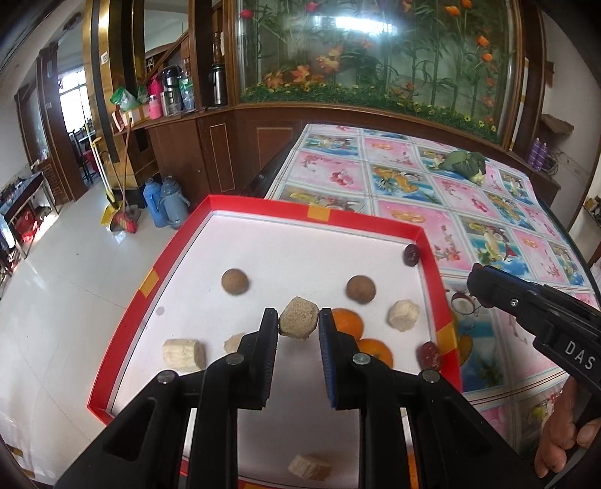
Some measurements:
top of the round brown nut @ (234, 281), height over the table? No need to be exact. It reaches 0.03 m.
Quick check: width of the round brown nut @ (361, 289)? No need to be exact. Somewhere near 0.03 m.
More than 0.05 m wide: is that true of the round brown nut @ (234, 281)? No
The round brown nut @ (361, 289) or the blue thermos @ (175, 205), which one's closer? The round brown nut is nearer.
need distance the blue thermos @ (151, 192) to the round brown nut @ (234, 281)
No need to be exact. I'd say 1.54 m.
